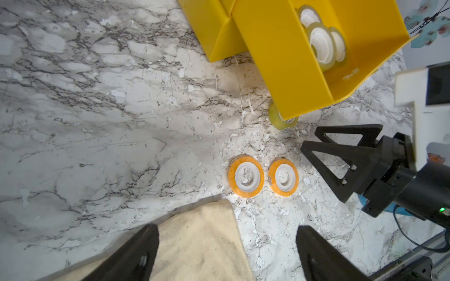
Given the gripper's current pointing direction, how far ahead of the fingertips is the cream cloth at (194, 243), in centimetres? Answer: around 5.5 centimetres
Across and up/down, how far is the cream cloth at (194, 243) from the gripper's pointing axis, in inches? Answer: left by 1.5 inches / down by 3.8 inches
